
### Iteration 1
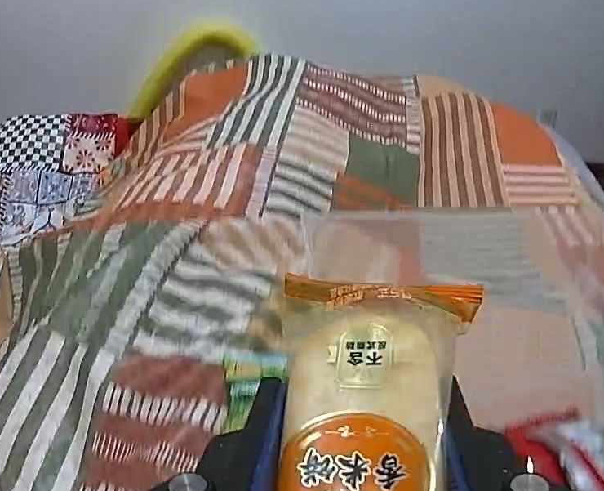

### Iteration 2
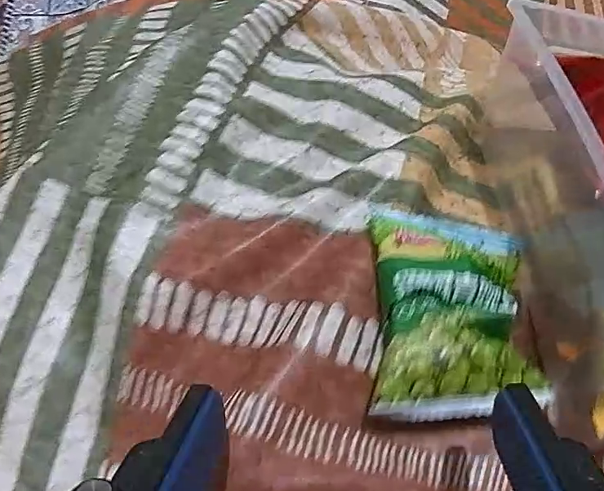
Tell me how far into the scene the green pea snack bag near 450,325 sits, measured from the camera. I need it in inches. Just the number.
5.6
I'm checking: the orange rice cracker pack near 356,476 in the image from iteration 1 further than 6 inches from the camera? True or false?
false
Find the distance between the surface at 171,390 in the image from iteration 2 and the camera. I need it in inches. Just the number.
6.2
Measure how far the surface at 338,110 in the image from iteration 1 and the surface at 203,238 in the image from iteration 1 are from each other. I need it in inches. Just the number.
15.1
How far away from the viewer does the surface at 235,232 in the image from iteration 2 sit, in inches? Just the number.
7.0
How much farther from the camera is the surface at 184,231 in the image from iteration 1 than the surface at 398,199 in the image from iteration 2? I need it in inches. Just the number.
8.2
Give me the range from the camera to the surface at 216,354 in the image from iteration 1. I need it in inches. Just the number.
12.4
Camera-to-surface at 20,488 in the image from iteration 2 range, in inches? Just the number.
5.7
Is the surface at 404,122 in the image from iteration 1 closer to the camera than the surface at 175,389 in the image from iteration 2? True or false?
false
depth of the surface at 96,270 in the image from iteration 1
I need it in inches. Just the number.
14.2
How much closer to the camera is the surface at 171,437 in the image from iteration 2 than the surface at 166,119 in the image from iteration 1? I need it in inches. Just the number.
27.9
